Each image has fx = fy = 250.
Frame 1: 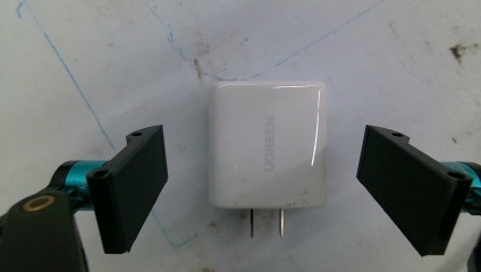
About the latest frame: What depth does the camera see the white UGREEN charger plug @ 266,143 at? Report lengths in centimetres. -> 9.2 cm
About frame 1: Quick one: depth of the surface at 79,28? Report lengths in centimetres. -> 12.4 cm
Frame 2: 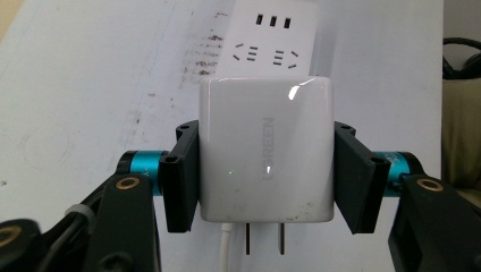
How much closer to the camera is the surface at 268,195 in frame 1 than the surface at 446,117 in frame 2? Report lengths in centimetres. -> 26.7 cm
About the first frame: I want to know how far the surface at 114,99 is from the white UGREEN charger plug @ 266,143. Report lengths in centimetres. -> 8.2 cm
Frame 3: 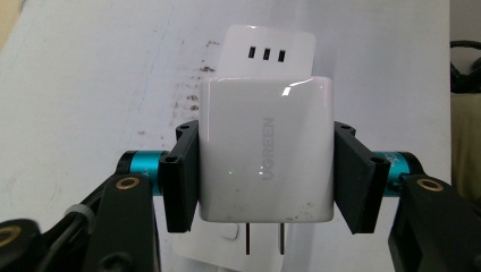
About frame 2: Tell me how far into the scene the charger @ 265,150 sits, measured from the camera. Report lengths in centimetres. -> 9.1 cm
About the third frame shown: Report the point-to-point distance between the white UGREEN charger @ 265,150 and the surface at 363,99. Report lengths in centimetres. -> 18.8 cm
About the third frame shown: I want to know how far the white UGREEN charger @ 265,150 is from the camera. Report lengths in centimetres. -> 8.9 cm
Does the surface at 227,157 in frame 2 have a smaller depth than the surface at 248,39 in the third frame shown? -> yes
